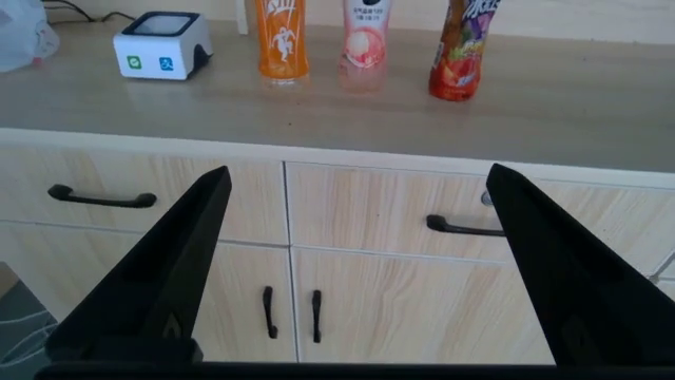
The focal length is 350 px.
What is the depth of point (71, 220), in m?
0.464
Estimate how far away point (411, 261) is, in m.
0.453
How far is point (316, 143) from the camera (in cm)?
36.0
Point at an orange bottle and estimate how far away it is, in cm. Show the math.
Position in the image: (285, 64)
Endpoints: (259, 42), (303, 40)
Size in pixels = √((303 - 259)² + (42 - 40)²) = 44 px
Real size ≈ 5.6 cm
Depth = focal length · real size / size in pixels = 350 · 5.6 / 44 = 44.5 cm
